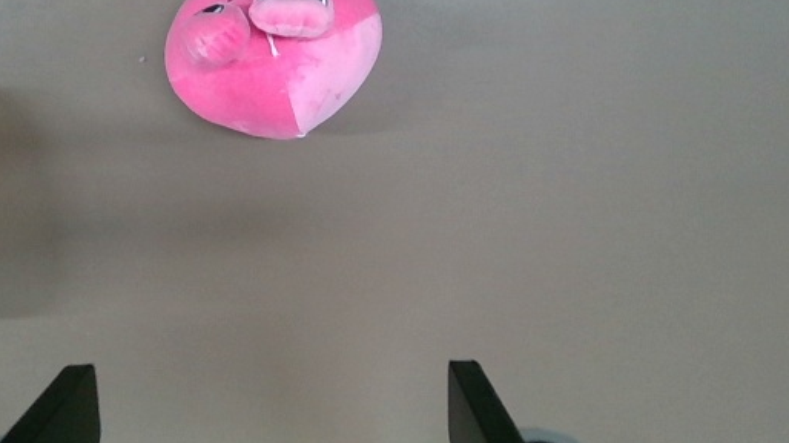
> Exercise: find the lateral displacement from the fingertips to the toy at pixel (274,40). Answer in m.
Roughly 0.015 m to the left.
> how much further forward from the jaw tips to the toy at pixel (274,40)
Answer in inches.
Roughly 11.1 in ahead of the tips.
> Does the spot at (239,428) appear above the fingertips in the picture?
No.
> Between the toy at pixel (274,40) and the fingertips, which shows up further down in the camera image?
In the camera image, the fingertips appear further down.
